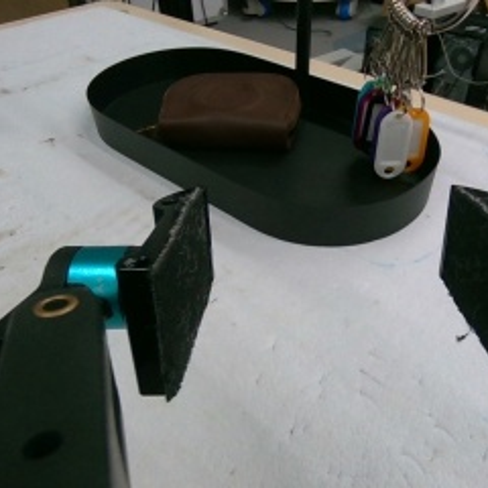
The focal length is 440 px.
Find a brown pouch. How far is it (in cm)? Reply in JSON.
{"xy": [228, 110], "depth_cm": 33.2}
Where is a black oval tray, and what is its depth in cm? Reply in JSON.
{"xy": [310, 194], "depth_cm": 30.1}
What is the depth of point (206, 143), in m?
0.336
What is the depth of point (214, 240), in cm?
26.7
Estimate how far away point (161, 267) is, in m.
0.079
